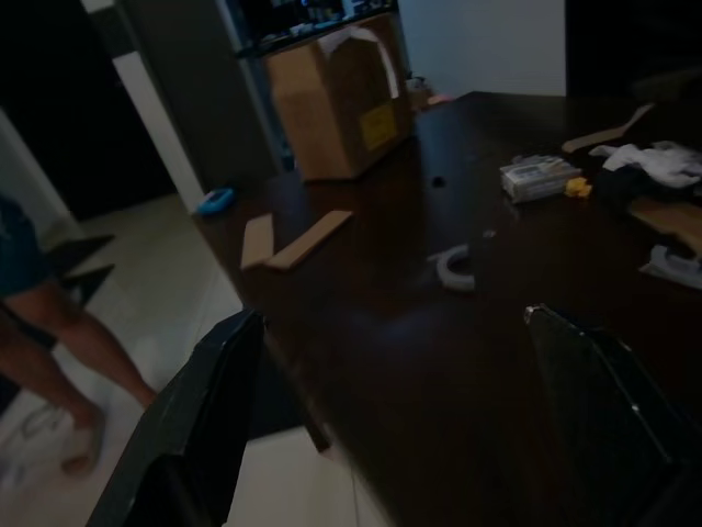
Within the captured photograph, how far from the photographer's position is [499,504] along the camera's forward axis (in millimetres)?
233

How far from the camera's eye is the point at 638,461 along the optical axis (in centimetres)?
6.8

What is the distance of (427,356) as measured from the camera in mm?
339

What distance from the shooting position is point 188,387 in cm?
7.5

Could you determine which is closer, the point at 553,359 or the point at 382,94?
the point at 553,359

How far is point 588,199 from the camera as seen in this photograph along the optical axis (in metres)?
0.467

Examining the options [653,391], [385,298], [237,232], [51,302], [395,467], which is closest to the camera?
[653,391]

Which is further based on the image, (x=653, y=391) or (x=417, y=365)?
(x=417, y=365)

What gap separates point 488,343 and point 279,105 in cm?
51.8

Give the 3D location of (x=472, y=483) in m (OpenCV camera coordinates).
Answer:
(0.066, 0.123, 0.247)

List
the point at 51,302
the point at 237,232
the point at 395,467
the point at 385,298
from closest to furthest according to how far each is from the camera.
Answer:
the point at 395,467
the point at 385,298
the point at 237,232
the point at 51,302

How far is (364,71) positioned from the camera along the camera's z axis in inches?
26.86

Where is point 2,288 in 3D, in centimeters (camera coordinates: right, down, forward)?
(-80.2, 5.7, 100.9)

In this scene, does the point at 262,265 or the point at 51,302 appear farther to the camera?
the point at 51,302

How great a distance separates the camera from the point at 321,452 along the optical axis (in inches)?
42.40

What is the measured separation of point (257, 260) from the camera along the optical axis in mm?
546

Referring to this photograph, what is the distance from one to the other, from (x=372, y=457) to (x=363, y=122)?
0.540 metres

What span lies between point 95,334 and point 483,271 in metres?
1.161

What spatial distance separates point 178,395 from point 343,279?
15.46 inches

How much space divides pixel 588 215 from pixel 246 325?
43.6cm

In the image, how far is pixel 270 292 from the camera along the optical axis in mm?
483

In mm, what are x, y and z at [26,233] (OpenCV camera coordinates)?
(-769, -70, 1039)

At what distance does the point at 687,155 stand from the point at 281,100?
1.724ft
